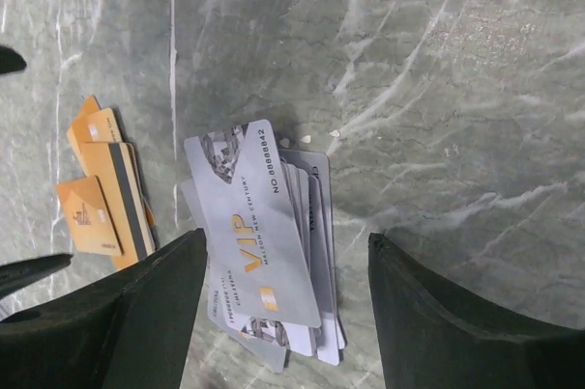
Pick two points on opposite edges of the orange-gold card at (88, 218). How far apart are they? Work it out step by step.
True size ≈ 5.3 cm
Edge pixels: (76, 181), (100, 253)
Size in the image = √((100 - 76)² + (253 - 181)²) = 76 px
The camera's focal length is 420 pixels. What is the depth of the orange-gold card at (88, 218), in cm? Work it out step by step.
Depth = focal length × true size / size in the image = 420 × 5.3 / 76 = 29.3 cm
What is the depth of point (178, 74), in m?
0.19
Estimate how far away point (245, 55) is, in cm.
16.5
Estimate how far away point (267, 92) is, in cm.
16.4
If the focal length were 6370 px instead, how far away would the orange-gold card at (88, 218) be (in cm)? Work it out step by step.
Depth = focal length × true size / size in the image = 6370 × 5.3 / 76 = 444.2 cm
